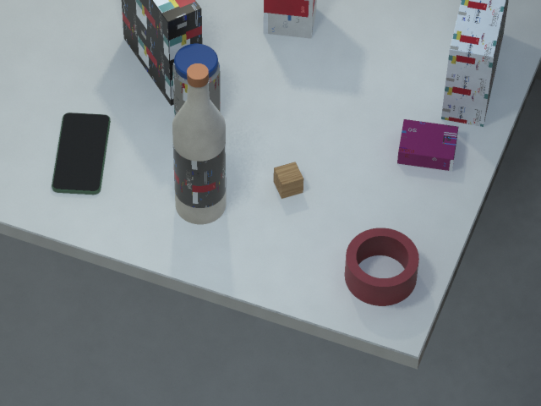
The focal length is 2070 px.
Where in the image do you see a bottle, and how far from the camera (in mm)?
(199,153), 2951 mm

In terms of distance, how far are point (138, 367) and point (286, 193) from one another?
725 mm

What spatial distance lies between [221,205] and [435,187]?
12.91 inches

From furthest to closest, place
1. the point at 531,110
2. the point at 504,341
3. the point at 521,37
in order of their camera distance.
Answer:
the point at 531,110, the point at 504,341, the point at 521,37

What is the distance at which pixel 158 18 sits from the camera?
3104 millimetres

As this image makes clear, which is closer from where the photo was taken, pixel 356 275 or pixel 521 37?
pixel 356 275

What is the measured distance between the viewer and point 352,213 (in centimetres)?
310.0

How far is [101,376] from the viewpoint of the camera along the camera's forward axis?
3696mm

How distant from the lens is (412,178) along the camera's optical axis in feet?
10.307

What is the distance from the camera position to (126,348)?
373.4 centimetres

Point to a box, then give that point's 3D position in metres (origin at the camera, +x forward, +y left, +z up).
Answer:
[161, 35], at (3.126, 0.165, 0.253)

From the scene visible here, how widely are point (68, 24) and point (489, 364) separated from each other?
3.289 ft

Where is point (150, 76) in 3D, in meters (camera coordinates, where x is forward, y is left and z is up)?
(3.257, 0.188, 0.199)

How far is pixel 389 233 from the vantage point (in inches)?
118.83

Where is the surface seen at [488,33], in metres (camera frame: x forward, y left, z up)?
(3.105, -0.326, 0.254)

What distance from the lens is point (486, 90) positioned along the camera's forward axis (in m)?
3.137

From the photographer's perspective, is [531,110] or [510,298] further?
[531,110]

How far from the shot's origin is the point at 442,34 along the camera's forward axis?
3.323 metres

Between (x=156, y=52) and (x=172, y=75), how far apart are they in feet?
0.145
